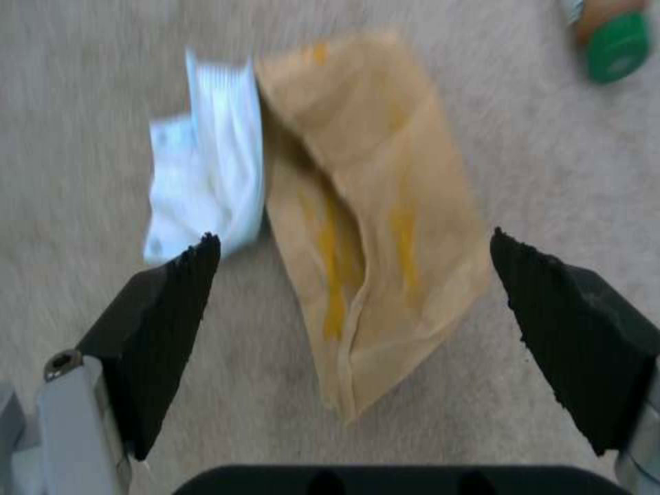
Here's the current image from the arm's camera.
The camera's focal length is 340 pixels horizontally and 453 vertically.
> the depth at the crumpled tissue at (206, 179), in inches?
Estimated at 10 inches.
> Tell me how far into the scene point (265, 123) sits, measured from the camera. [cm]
About 23 centimeters.
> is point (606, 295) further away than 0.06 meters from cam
yes
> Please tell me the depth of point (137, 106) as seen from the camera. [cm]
27 centimeters.
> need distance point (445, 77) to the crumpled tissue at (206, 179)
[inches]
About 8 inches, straight-line.
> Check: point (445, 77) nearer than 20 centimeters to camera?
no
